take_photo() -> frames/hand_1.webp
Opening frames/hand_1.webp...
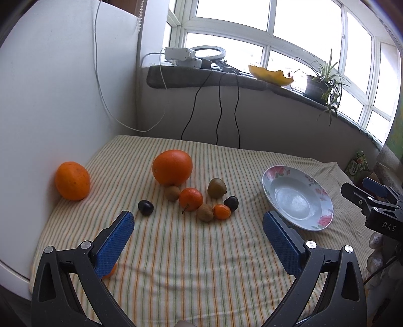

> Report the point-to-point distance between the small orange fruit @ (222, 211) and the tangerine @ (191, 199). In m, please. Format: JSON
{"estimate_m": 0.051}
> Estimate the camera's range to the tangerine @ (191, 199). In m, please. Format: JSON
{"estimate_m": 0.229}
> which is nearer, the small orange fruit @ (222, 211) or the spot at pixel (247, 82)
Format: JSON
{"estimate": "small orange fruit @ (222, 211)"}
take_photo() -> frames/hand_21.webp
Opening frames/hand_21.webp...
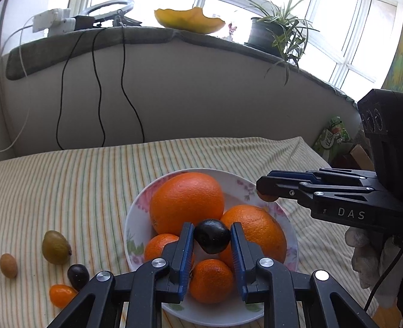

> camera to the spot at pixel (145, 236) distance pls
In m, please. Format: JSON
{"estimate_m": 0.157}
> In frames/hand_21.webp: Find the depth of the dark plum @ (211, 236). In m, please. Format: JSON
{"estimate_m": 0.108}
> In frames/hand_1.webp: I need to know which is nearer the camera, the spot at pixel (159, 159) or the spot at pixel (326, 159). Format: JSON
{"estimate": "spot at pixel (159, 159)"}
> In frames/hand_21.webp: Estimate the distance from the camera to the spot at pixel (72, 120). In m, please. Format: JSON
{"estimate_m": 0.347}
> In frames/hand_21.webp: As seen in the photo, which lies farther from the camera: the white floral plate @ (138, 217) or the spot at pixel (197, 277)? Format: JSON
{"estimate": "white floral plate @ (138, 217)"}
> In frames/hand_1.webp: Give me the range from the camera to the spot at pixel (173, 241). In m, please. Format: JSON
{"estimate_m": 0.192}
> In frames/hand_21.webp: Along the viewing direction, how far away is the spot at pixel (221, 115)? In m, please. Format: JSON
{"estimate_m": 0.522}
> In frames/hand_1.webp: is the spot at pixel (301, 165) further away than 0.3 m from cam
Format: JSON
{"estimate": true}
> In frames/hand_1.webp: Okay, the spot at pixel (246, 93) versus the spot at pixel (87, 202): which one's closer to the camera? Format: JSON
{"estimate": "spot at pixel (87, 202)"}
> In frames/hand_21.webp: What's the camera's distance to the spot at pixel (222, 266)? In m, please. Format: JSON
{"estimate_m": 0.124}
